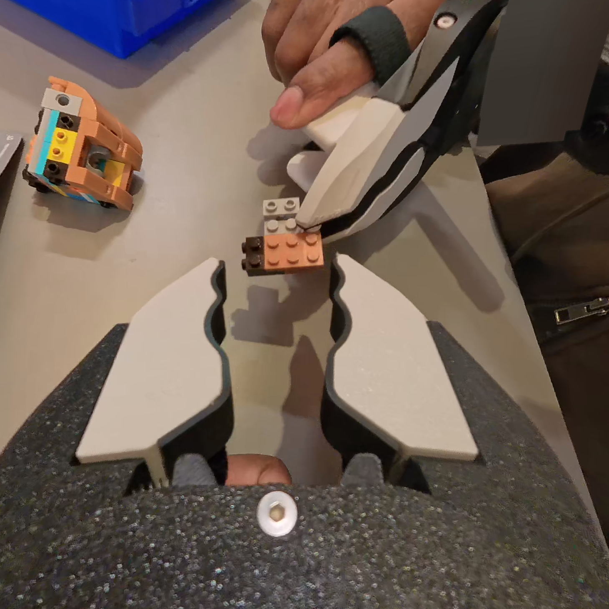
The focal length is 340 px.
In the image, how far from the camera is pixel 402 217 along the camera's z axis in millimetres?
261

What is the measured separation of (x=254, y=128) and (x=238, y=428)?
0.698ft

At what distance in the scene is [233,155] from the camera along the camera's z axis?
23.0cm

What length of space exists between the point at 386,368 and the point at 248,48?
33.0 cm

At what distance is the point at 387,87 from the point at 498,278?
0.624ft

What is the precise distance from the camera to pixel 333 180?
0.132 metres

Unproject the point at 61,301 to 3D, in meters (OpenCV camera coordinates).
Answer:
(-0.118, -0.002, 0.154)

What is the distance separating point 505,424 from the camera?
0.071 meters

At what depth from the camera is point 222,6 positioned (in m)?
0.301

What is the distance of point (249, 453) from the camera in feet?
0.520

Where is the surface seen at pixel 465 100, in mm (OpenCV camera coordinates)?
(79, -102, 166)

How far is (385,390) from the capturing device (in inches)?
2.99

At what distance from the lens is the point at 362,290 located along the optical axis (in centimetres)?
10.7

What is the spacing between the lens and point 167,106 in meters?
0.227

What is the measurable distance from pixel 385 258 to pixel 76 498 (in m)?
0.215

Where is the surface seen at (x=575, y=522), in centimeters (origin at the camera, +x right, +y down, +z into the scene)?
(4.2, 3.3, 5.8)
